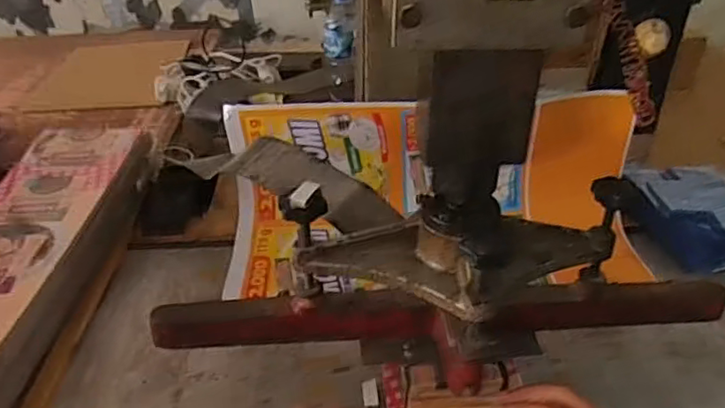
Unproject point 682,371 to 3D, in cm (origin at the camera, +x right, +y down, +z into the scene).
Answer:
(30.1, 15.8, 54.0)

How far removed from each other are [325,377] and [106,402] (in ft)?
0.616

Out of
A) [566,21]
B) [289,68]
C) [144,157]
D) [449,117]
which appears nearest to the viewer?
[566,21]

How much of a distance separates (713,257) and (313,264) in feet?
1.580

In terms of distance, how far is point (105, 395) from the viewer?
514 millimetres

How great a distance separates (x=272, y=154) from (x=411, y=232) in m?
0.185

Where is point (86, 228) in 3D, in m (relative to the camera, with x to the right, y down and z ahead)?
(-0.284, 0.025, 0.611)

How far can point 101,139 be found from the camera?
762 mm

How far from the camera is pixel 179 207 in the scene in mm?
736

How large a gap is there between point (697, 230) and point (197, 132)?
66.7 centimetres

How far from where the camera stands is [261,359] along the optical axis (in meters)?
0.544

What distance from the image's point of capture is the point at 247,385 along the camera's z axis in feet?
1.708

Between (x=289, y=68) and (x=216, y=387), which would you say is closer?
(x=216, y=387)

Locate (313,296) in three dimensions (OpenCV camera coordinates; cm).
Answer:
(-4.0, 7.6, 48.2)

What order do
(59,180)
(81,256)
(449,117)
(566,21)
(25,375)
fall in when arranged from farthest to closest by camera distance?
(59,180) > (81,256) > (25,375) > (449,117) > (566,21)

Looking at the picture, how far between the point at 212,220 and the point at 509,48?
1.617ft

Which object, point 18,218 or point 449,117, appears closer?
point 449,117

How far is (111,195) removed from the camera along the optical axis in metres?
0.673

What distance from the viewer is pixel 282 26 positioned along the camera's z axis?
5.857 ft

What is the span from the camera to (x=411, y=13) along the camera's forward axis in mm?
330

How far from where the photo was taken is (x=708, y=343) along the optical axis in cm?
56.6

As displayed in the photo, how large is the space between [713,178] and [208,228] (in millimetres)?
633

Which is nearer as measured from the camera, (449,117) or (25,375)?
(449,117)
